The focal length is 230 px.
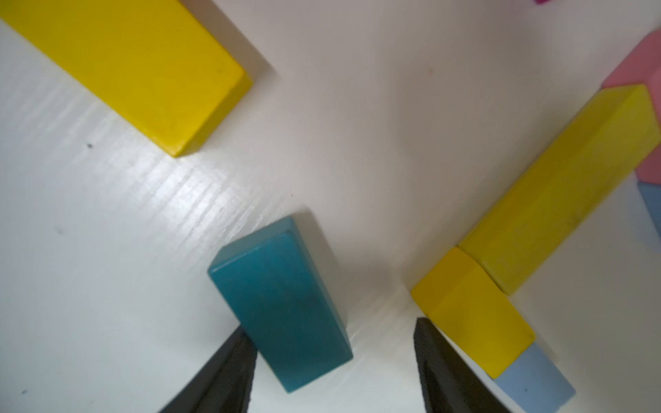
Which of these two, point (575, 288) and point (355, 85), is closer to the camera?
point (355, 85)

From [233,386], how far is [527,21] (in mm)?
167

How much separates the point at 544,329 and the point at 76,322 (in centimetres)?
23.2

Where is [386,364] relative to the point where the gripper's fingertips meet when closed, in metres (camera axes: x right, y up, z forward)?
(0.028, -0.027, 0.025)

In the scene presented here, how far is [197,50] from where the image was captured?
0.061 m

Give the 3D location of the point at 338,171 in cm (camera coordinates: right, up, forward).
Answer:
(0.3, 1.2, 8.8)

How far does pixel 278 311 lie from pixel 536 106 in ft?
0.427

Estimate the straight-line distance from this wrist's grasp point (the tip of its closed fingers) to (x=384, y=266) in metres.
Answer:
0.036

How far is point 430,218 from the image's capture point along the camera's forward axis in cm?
10.3

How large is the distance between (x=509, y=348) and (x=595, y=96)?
0.113 m

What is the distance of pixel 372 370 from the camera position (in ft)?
0.391

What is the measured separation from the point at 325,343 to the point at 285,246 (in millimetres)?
40

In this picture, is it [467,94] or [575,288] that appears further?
[575,288]

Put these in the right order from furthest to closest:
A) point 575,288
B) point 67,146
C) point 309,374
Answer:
point 575,288, point 309,374, point 67,146

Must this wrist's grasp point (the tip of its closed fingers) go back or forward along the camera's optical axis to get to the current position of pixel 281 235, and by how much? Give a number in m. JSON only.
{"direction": "back", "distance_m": 0.021}

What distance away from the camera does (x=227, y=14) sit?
0.226 ft

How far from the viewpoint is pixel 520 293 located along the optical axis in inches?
5.11

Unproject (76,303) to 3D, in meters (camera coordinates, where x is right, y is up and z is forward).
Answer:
(-0.087, -0.031, 0.079)

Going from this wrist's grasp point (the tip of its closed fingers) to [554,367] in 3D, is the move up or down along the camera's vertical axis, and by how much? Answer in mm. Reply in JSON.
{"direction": "down", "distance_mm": 32}

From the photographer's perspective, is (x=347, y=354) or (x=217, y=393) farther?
(x=347, y=354)

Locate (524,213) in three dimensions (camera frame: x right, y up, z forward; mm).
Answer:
(80, -3, 95)

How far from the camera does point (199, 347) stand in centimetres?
9.4

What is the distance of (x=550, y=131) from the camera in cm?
10.3

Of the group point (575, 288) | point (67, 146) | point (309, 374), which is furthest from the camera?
point (575, 288)

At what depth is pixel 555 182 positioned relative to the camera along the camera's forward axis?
0.094 meters

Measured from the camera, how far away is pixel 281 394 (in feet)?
0.360

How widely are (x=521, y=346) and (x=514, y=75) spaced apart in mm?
116
